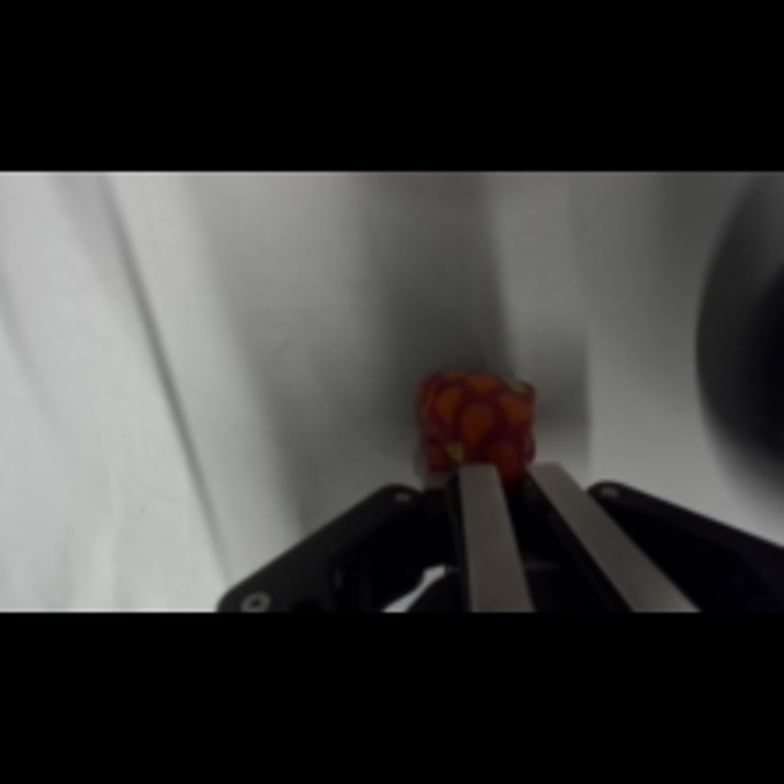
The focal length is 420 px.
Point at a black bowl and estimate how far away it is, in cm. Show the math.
Location: (754, 334)
Edge pixels: (740, 201), (740, 449)
Size in the image = 449 - 201 = 248 px
Real size ≈ 10.4 cm
Depth = focal length · real size / size in the image = 420 · 10.4 / 248 = 17.6 cm
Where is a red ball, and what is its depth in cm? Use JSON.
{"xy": [474, 418], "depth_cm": 13.4}
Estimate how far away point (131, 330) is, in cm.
17.1
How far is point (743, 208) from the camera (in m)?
0.163
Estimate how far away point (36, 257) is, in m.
0.164
